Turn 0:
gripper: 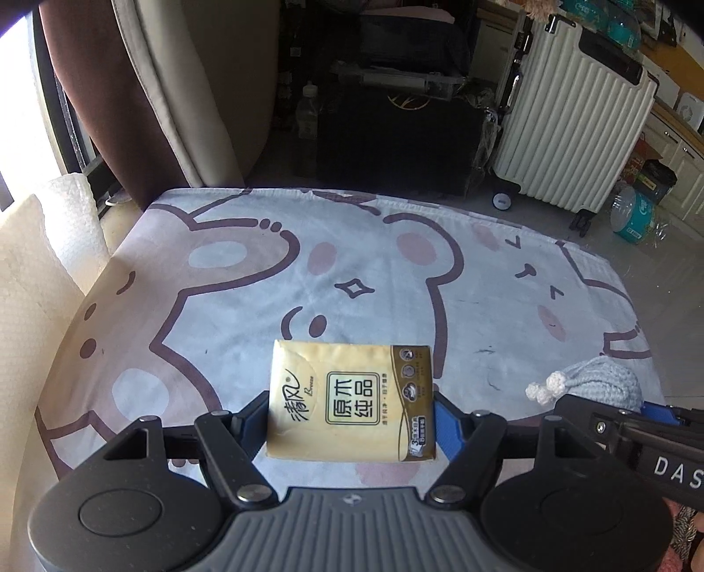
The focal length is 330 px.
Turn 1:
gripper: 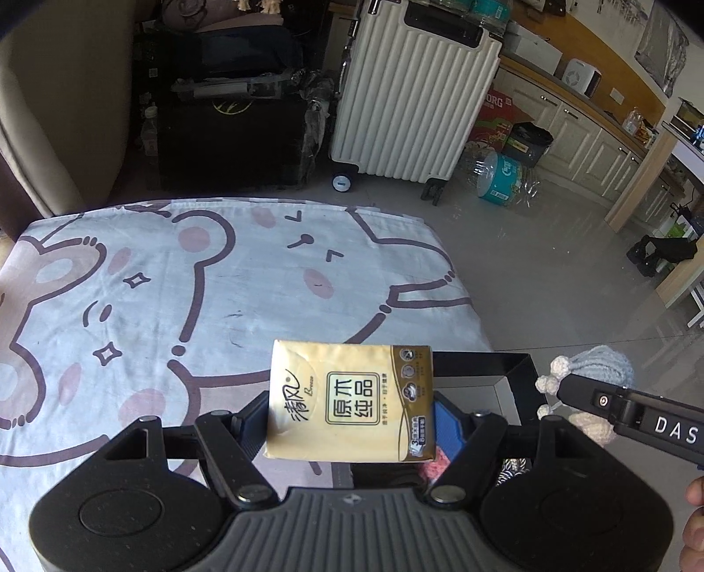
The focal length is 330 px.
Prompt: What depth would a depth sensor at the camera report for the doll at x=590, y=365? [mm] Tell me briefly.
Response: I'd say 157 mm.

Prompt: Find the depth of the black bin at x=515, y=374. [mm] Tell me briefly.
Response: Estimated at 314 mm.

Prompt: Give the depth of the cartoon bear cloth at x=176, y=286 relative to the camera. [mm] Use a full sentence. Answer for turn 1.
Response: The camera is 335 mm from the cartoon bear cloth at x=176, y=286.

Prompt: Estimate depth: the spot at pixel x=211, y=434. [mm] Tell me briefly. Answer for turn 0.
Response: The depth is 84 mm.

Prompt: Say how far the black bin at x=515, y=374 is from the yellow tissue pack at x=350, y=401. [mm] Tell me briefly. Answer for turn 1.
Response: Approximately 257 mm.

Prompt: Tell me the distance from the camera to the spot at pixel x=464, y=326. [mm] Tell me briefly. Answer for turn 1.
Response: Somewhere near 393 mm.

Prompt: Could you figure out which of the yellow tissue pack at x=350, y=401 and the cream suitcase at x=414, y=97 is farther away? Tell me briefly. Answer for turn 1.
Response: That's the cream suitcase.

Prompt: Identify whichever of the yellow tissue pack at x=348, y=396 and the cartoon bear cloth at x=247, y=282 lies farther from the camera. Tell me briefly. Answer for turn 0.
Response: I'd go with the cartoon bear cloth.

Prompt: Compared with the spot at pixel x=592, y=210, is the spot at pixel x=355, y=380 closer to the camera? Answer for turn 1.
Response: Yes

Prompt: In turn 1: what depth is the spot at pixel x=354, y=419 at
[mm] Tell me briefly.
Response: I'd say 124 mm.

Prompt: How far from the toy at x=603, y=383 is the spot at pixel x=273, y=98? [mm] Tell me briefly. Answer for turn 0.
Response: The distance is about 803 mm.

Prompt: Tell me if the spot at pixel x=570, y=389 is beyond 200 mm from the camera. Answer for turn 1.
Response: No

